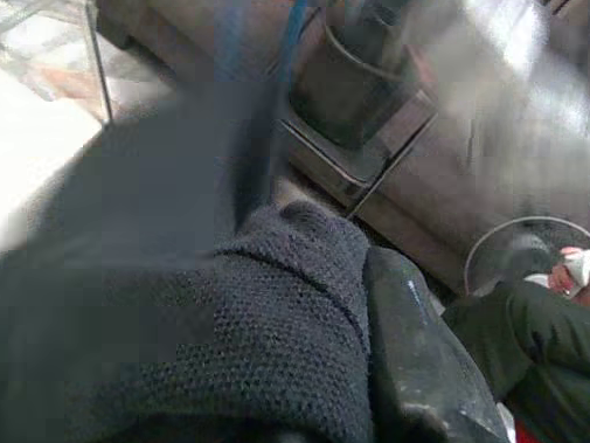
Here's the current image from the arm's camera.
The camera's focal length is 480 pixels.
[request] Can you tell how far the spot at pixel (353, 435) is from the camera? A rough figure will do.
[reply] 5 cm.
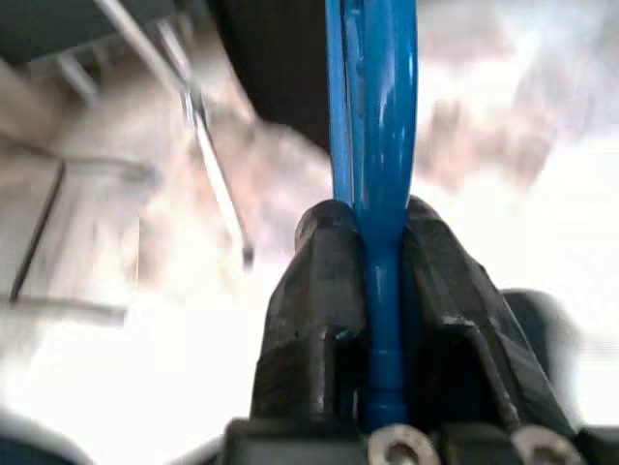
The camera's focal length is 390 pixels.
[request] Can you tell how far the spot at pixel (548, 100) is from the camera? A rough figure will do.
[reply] 103 cm.
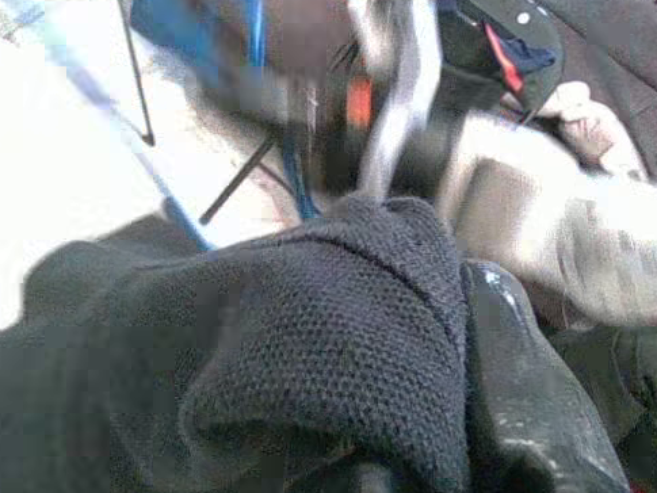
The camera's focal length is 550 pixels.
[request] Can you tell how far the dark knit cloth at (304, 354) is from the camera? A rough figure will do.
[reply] 6 cm.
